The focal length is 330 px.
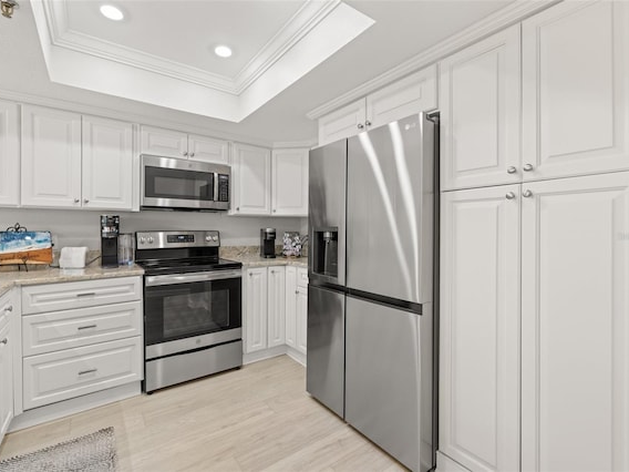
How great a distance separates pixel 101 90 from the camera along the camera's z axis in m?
2.17

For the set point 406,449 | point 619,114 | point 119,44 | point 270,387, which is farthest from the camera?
point 270,387

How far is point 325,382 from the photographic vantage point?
2.27 metres

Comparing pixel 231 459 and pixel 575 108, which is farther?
pixel 231 459

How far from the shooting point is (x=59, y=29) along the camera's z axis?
1.90m

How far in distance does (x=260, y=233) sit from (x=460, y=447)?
2.61m

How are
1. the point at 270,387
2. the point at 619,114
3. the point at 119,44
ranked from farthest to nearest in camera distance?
the point at 270,387, the point at 119,44, the point at 619,114

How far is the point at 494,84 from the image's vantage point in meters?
1.51

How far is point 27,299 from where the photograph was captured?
6.38 ft

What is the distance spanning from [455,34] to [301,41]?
33.9 inches

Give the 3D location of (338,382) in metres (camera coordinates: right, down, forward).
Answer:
(0.15, 0.97, 2.16)

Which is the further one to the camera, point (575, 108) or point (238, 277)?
point (238, 277)

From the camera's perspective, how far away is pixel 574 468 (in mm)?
1283

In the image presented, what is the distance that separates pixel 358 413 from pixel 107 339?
69.8 inches

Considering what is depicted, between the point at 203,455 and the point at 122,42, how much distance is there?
2.62 metres

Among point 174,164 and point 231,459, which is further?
point 174,164

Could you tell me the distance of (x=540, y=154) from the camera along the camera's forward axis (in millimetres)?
1357

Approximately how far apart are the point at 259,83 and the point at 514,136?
1768 mm

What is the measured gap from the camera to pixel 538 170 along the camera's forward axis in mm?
1365

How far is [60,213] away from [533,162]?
10.6 feet

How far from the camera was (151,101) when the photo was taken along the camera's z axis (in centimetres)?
237

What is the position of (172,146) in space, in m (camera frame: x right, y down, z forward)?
(-1.26, -0.78, 2.83)

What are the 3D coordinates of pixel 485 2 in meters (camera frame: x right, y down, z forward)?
(0.72, -0.98, 1.40)
